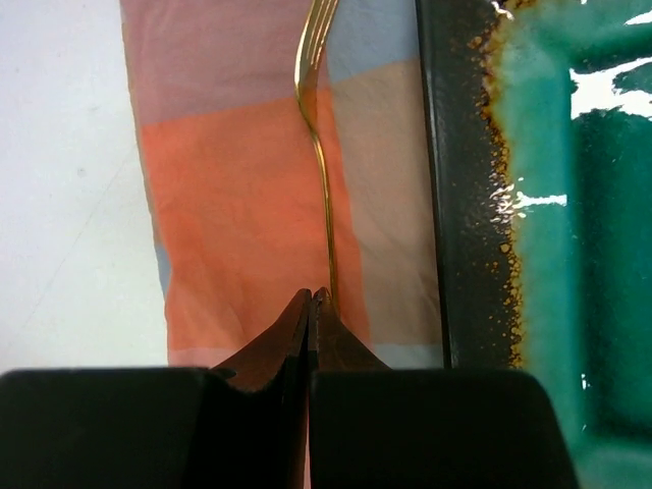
[INFO] the spot at <69, 215> range from camera (centimeters): 22.9
[INFO] the spot at <417, 105> z distance from camera (centimeters): 14.2
[INFO] the spot at <604, 73> depth from viewpoint (centimeters): 11.9
[INFO] measured distance the spot at <417, 105> to the spot at <69, 215> (centimeters): 20.2
[INFO] camera-to-spot at <591, 240> distance (centimeters): 12.6
[INFO] depth at the spot at <552, 24> (centimeters): 12.0
[INFO] direct distance the spot at <556, 58>–the spot at <591, 240> (centimeters): 5.7
